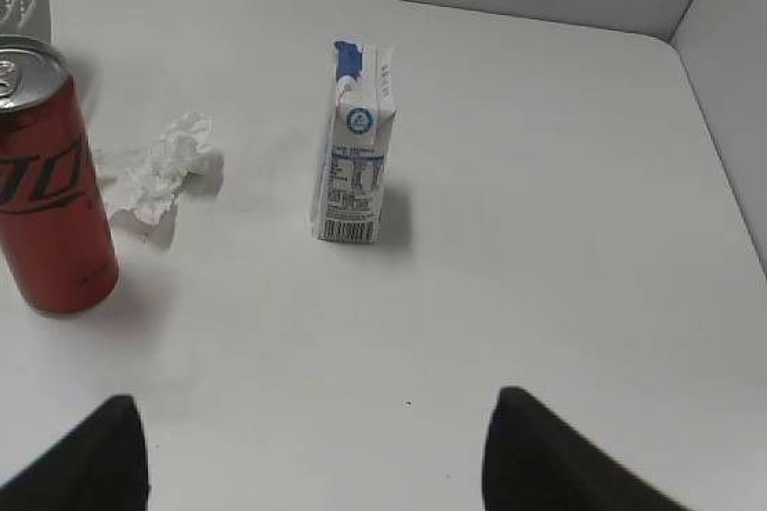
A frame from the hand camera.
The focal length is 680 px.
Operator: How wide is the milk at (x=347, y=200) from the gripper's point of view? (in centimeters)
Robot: Something like 3.5 cm.
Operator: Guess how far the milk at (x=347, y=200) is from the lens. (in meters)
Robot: The depth is 0.402 m.
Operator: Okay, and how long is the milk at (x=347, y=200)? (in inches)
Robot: 4.5 in.
